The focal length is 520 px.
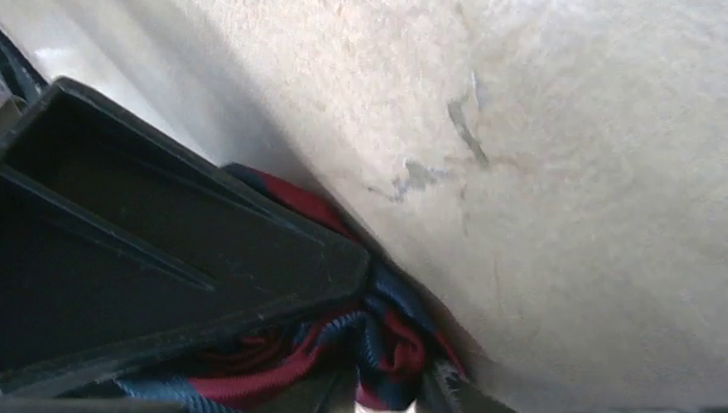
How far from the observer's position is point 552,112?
7.2 cm

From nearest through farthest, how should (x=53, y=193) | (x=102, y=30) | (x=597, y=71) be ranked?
1. (x=597, y=71)
2. (x=53, y=193)
3. (x=102, y=30)

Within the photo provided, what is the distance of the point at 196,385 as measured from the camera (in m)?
0.113

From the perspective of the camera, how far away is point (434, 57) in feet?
0.270

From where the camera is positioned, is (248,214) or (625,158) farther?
(248,214)

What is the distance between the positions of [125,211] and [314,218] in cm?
4.4

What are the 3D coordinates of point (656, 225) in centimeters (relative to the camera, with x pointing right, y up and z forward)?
(4.0, -0.3, 6.9)

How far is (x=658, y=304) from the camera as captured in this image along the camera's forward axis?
0.252ft

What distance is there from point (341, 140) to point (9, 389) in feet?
0.259

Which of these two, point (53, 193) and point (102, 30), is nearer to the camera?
point (53, 193)

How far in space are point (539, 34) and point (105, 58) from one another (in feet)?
0.669

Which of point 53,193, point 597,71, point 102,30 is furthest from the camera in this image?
point 102,30

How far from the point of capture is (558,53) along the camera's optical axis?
6.6 cm

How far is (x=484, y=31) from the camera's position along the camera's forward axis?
0.073 meters

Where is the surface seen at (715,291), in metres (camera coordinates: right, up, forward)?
(0.048, -0.012, 0.068)

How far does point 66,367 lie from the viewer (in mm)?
99

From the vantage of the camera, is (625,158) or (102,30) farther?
(102,30)

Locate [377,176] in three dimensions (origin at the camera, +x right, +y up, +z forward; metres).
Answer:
(0.003, 0.007, 0.116)

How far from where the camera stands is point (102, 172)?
0.120 metres

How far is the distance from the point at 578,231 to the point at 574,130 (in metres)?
0.018

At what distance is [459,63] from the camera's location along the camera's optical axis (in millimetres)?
79

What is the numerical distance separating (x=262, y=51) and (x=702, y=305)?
0.328 ft
